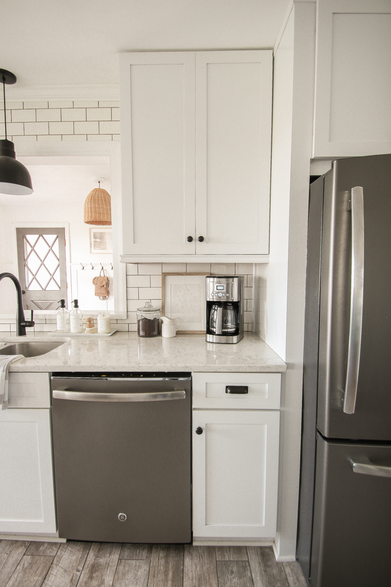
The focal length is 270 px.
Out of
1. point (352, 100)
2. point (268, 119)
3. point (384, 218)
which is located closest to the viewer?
point (384, 218)

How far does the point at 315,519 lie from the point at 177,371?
0.83m

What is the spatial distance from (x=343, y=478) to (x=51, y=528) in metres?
1.37

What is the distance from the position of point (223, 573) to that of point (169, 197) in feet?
6.01

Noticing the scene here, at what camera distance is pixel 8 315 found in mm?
1962

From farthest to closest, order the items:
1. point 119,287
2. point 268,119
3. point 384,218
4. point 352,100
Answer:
point 119,287 > point 268,119 > point 352,100 > point 384,218

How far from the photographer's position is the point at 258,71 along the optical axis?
144 centimetres

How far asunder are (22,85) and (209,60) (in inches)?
48.8

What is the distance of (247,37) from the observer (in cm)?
139

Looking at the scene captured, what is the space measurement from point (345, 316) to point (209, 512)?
1.11 meters

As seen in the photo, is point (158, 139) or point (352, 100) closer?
point (352, 100)

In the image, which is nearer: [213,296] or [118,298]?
[213,296]

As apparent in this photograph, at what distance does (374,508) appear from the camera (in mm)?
1053

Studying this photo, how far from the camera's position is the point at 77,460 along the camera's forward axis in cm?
128

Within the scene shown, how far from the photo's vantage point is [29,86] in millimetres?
1777

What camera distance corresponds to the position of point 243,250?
1.53m

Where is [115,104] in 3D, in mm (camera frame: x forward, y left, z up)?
(1820, 535, 1256)

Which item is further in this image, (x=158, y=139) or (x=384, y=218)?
(x=158, y=139)

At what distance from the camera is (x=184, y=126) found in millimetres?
1467

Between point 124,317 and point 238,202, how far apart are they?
1078mm

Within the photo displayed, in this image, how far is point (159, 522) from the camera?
4.24 feet

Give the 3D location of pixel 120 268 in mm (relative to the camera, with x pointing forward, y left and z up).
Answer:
(1900, 522, 171)

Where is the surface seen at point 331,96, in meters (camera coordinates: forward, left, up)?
(1.17, -0.58, 0.84)
